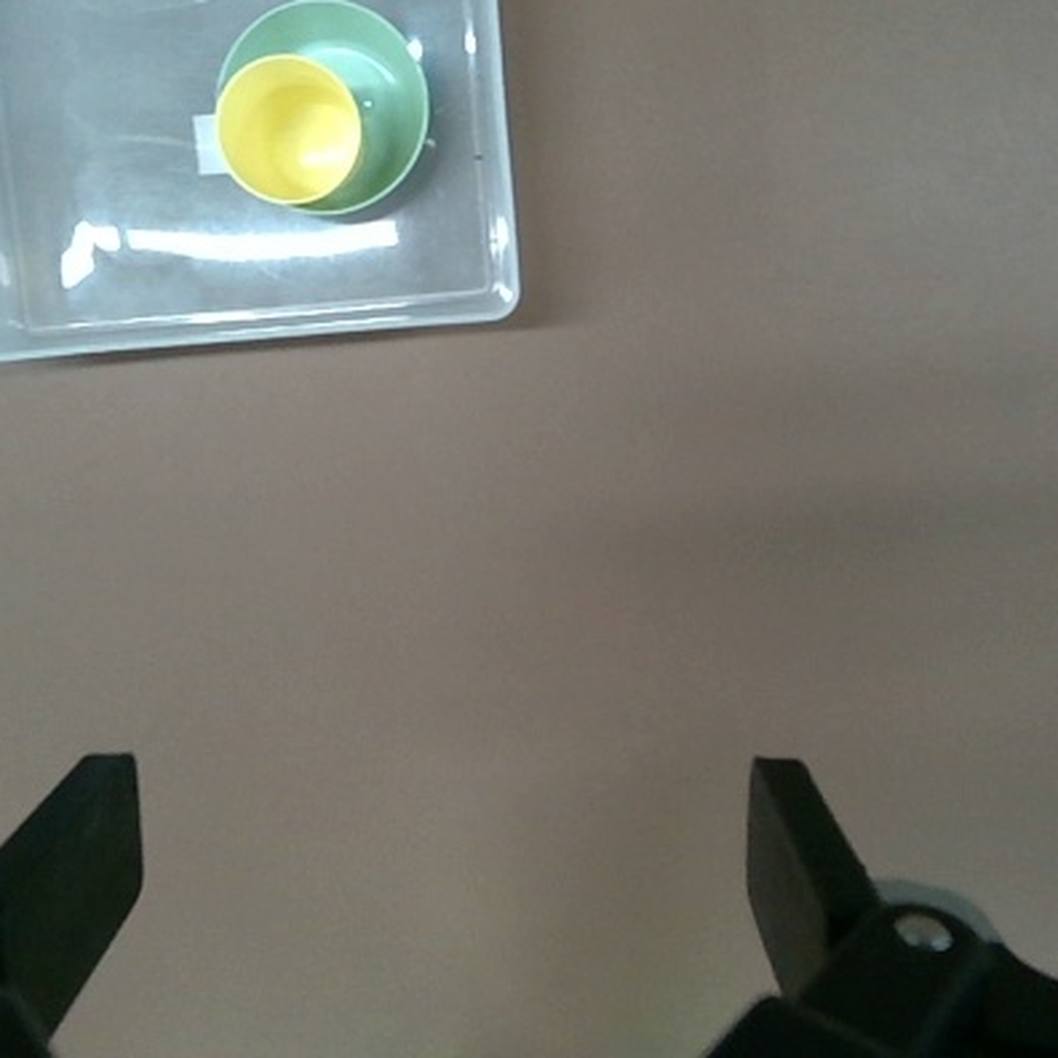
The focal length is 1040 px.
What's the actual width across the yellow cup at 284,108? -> Roughly 2.9in.
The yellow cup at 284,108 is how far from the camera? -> About 22.0in.
